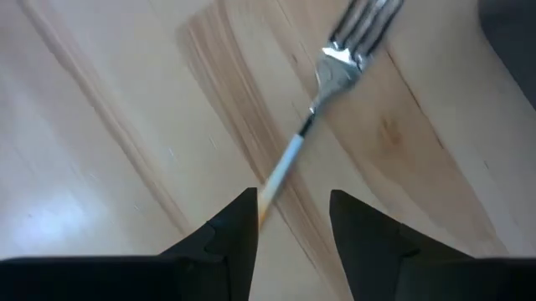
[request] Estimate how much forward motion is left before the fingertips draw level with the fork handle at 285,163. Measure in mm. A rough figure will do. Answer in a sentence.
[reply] The along-axis distance from the fingertips to the fork handle at 285,163 works out to 31 millimetres.
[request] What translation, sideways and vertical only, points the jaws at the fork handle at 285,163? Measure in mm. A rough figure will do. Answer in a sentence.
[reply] The alignment correction needed for the fork handle at 285,163 in the tool frame is 3 millimetres to the left and 4 millimetres up.
